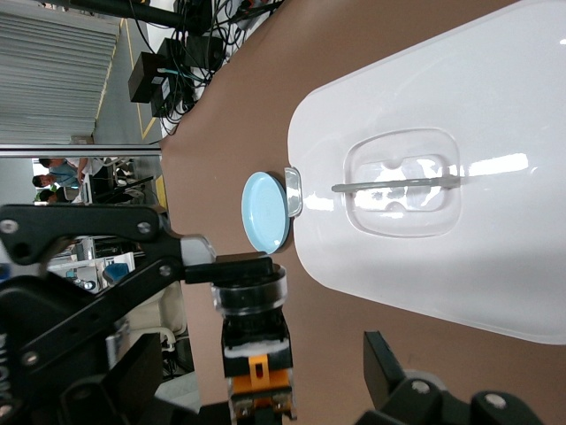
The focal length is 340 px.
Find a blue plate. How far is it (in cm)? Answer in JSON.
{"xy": [263, 199], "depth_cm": 76.3}
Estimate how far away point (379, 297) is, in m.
0.35
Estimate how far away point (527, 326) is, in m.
0.24
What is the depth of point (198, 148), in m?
1.07
